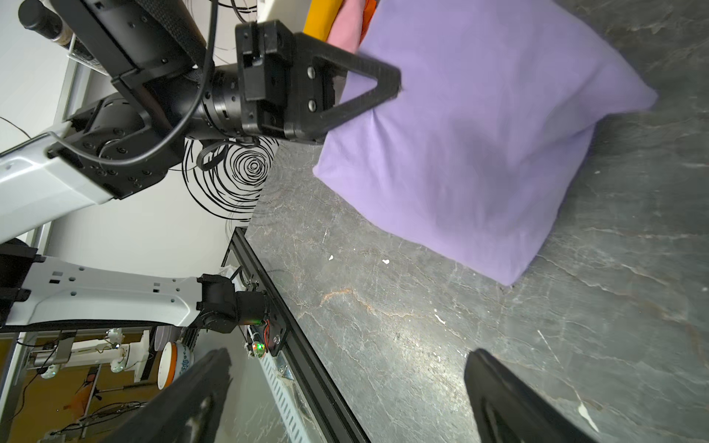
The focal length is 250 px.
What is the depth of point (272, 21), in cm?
15.9
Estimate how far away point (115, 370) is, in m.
1.08
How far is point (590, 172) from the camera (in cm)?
21.5
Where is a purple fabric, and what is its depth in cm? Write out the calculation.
Position in the image: (456, 165)
Edges: (366, 37), (566, 190)
Size in the image = √((566 − 366)² + (190 − 37)²) = 252 px
Actual size ≈ 19.4 cm
Depth = focal length × actual size ÷ size in the image = 250 × 19.4 ÷ 252 = 19.2 cm
